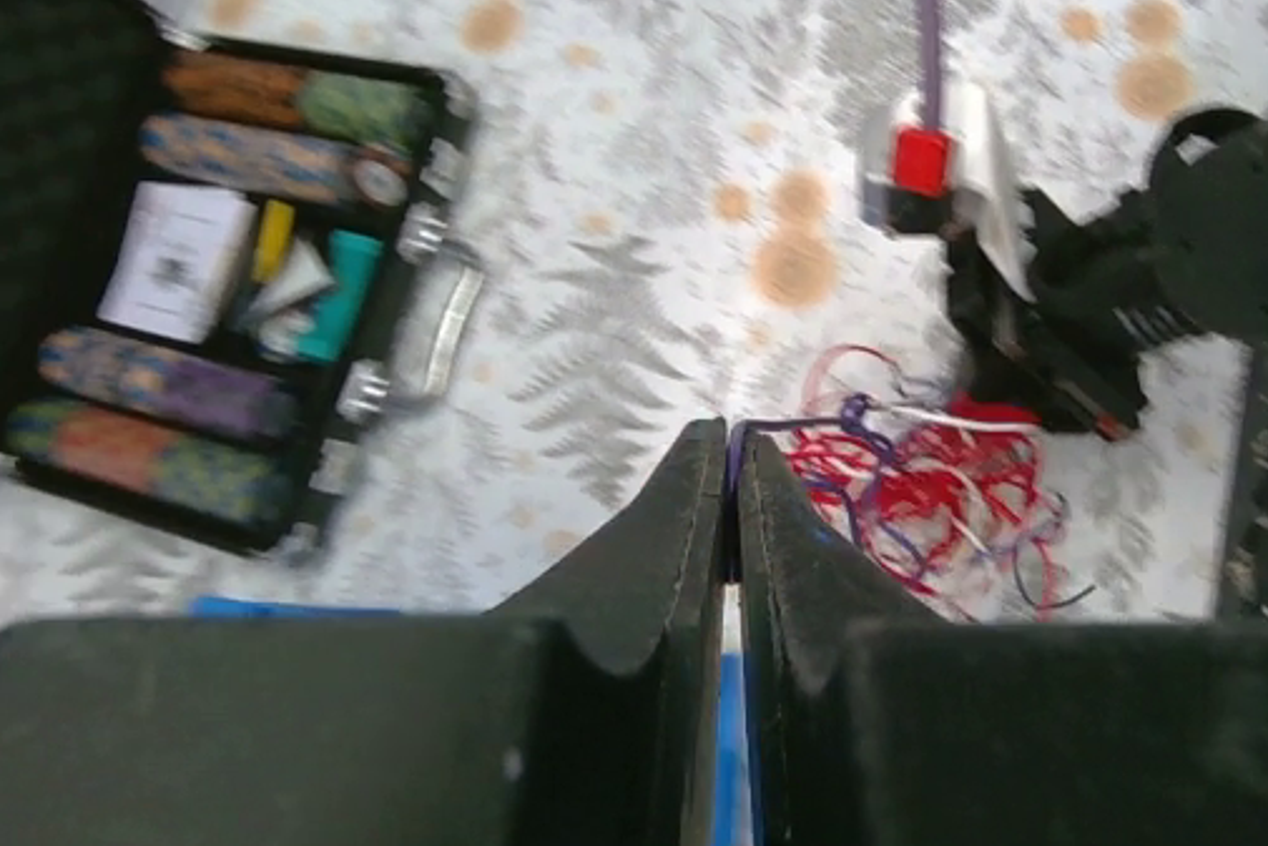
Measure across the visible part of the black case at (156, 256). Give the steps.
True span ≈ 29.3 cm
Endpoints: (68, 499), (235, 42)
Span in pixels = √((235 - 68)² + (499 - 42)²) = 487 px
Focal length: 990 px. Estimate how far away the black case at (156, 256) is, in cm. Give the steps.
Distance from the camera = focal length · true span / span in pixels = 990 · 29.3 / 487 = 59.6 cm
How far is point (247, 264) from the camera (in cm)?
58.8
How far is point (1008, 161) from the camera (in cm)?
34.7
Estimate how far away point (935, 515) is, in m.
0.493
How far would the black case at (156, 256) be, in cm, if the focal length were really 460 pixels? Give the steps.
Distance from the camera = focal length · true span / span in pixels = 460 · 29.3 / 487 = 27.7 cm
